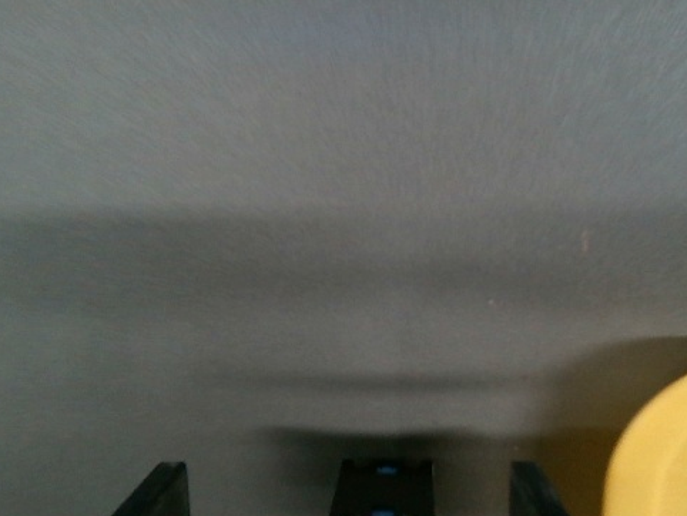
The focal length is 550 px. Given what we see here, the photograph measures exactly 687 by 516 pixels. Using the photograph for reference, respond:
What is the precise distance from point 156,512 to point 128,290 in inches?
2.76

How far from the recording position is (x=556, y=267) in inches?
6.32

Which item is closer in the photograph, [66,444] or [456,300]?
[456,300]

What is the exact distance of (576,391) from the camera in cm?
16.7

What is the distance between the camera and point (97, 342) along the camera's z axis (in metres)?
0.178

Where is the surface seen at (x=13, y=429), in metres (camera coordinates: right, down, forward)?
(-0.111, 0.058, 0.187)

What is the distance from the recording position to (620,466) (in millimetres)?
137

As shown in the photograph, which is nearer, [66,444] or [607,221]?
[607,221]

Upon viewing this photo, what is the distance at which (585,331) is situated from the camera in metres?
0.163

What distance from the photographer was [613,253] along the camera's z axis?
0.158m

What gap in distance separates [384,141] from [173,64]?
0.063 m

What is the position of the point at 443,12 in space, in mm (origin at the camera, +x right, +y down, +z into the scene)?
(27, -66, 150)

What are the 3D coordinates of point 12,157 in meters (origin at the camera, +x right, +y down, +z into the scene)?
(-0.097, -0.029, 0.169)

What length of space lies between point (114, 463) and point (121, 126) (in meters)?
0.111

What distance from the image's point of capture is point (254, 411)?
0.179 m

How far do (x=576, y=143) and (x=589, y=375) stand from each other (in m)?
0.071

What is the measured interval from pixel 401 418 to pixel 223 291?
0.069m

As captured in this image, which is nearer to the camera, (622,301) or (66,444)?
(622,301)

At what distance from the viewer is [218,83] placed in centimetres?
15.9

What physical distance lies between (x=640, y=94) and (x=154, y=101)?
0.136 m

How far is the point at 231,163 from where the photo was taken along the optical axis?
163 mm
